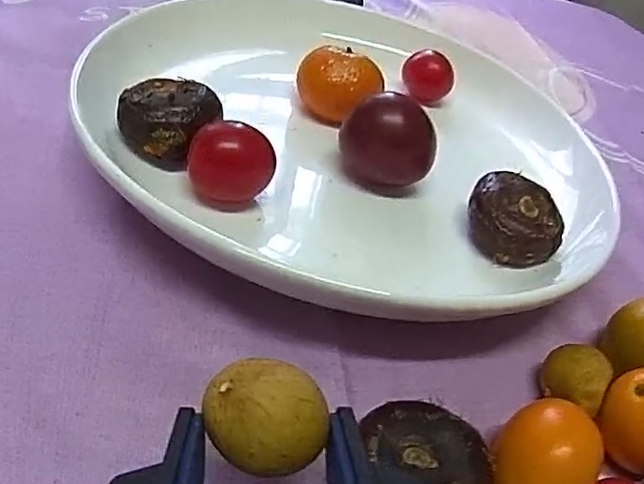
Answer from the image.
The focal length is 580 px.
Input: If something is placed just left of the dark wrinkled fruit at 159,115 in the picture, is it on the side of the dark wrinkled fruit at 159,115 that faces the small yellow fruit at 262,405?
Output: no
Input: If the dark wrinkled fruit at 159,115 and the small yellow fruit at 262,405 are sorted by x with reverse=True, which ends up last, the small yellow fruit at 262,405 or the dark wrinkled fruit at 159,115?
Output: the dark wrinkled fruit
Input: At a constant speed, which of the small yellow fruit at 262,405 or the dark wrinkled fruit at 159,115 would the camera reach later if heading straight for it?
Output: the dark wrinkled fruit
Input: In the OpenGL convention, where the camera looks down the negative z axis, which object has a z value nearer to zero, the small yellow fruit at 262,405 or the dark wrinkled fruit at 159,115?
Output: the small yellow fruit
